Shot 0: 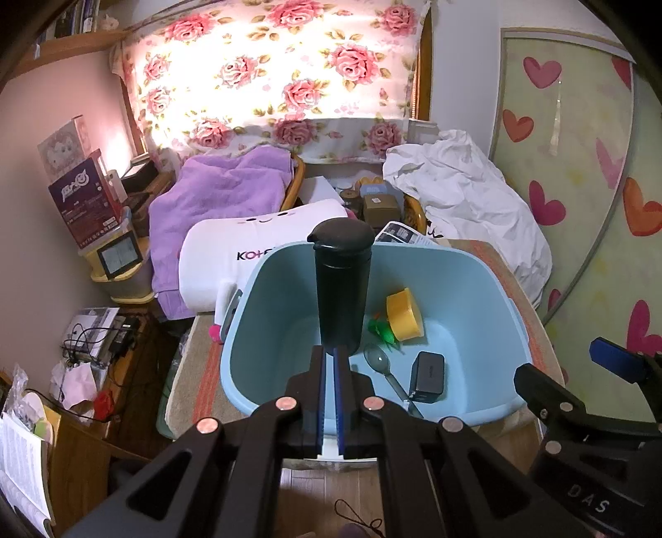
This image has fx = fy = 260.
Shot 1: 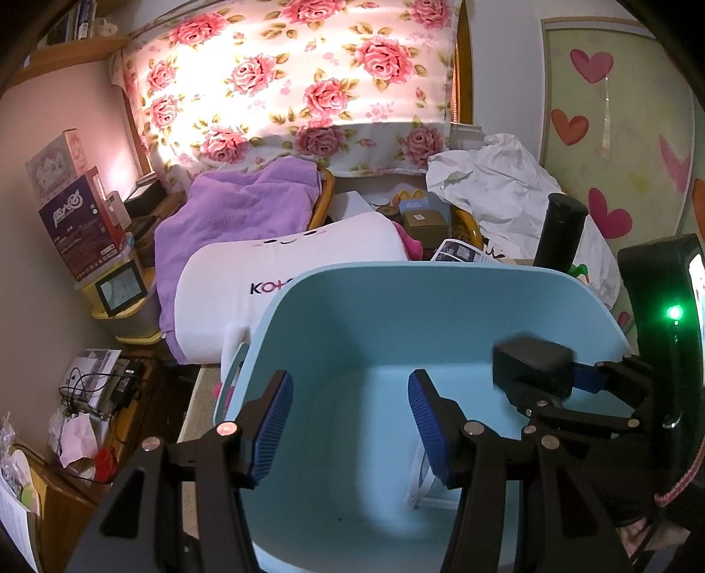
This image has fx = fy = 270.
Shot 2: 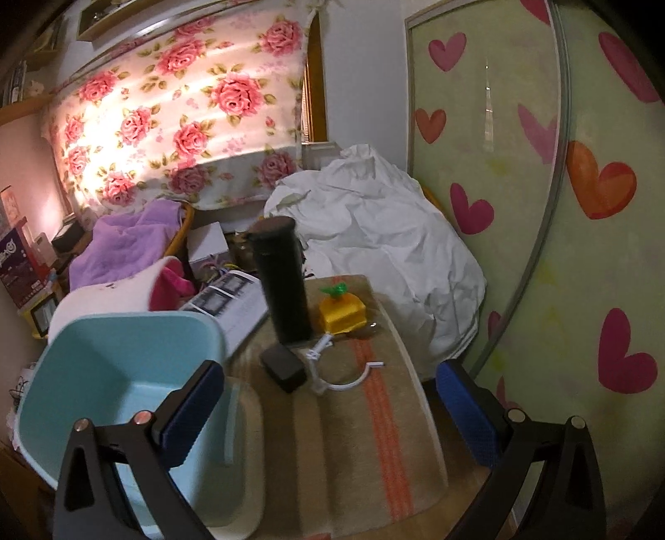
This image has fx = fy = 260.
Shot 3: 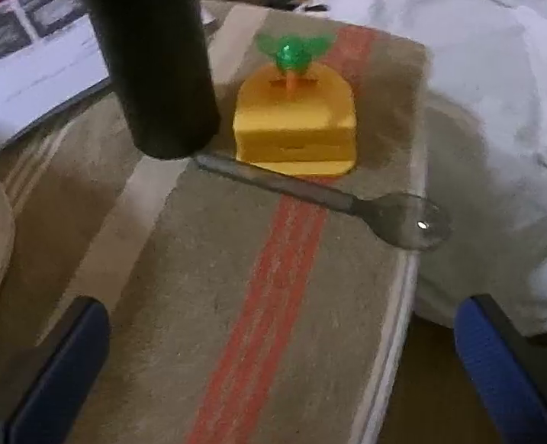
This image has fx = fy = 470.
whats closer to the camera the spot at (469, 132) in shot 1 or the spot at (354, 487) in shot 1 That would be the spot at (354, 487) in shot 1.
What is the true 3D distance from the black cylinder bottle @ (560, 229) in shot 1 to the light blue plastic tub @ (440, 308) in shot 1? 0.230 metres
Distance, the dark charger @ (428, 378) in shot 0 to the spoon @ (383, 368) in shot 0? Roughly 0.074 metres in a straight line.
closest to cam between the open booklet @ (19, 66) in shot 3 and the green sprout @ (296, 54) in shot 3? the green sprout
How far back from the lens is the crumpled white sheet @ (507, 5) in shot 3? It's about 0.490 metres away.
